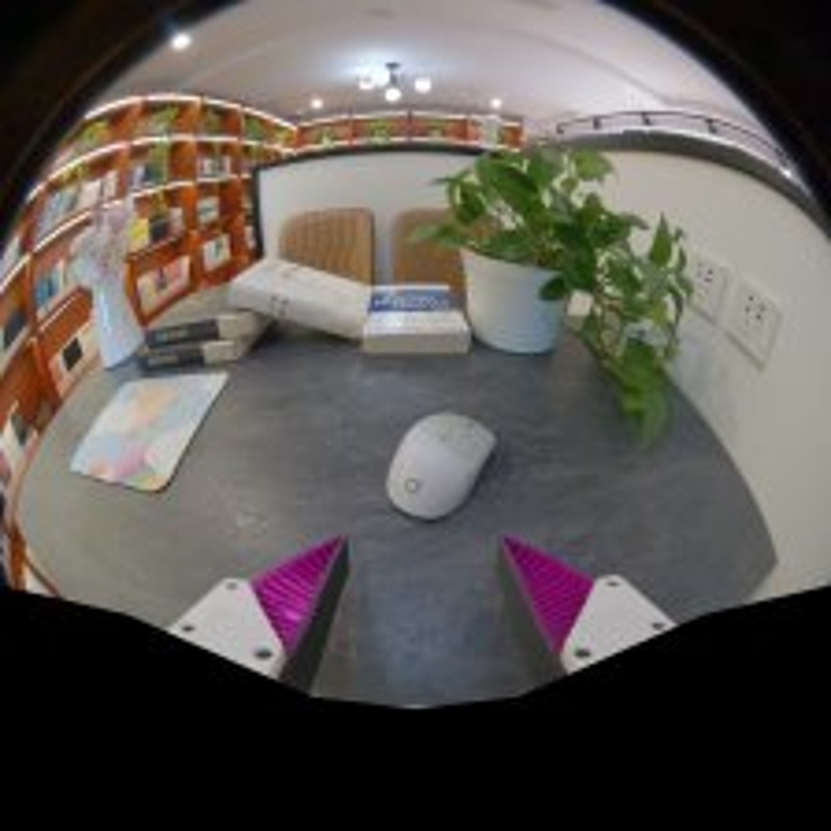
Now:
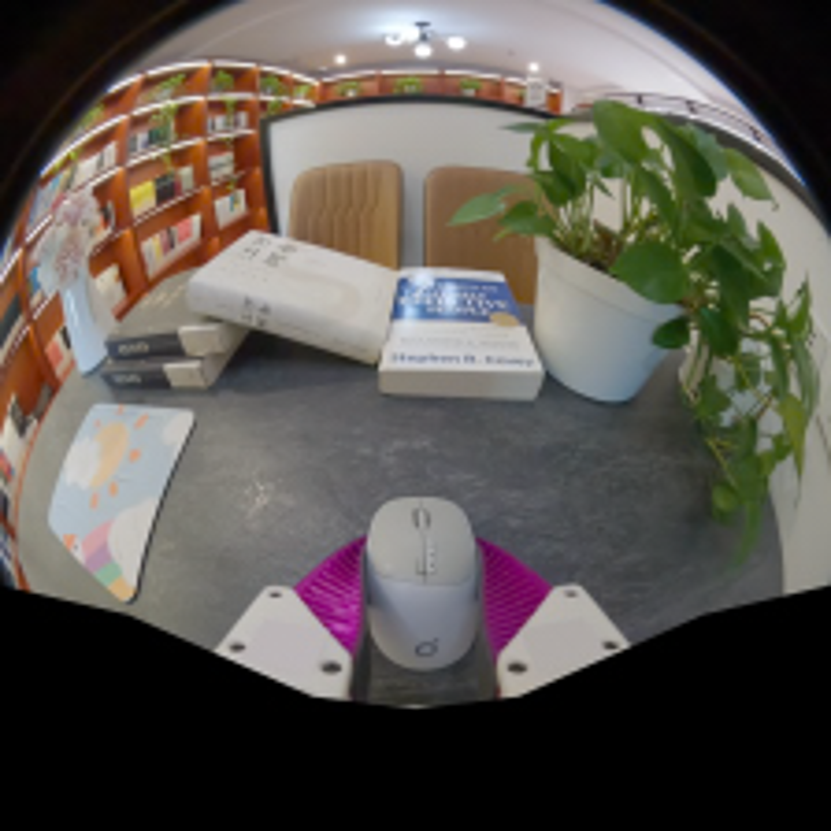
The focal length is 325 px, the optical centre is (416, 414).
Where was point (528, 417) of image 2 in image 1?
[463, 362]
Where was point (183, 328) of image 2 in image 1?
[221, 316]
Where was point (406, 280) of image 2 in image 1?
[377, 292]
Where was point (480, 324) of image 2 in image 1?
[429, 312]
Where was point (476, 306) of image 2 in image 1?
[427, 303]
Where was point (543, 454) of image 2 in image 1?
[473, 379]
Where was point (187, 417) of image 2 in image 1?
[221, 376]
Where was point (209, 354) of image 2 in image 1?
[240, 335]
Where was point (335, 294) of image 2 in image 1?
[330, 297]
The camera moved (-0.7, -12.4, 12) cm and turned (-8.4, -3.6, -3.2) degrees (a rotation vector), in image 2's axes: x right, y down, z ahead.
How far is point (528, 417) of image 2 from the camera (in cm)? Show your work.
Match in image 1: (463, 362)
Lens distortion: small
Without the rotation = (463, 362) rotated by (8.4, 3.6, 3.2) degrees = (490, 314)
Shift in y = 314 - 417 = -103 px
Pixels from centre = 314 - 414 = -100 px
Depth = (focal length * move down - pixels from centre * move ahead) / shift = (325 * (-12.4) - (-100) * 12) / (-103) = (-4030 - (-1200)) / (-103) = -2830 / (-103) = 27.5 cm
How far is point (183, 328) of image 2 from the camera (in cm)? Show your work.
Match in image 1: (221, 316)
Lens distortion: too large to triangulate
Depth: about 26.2 cm
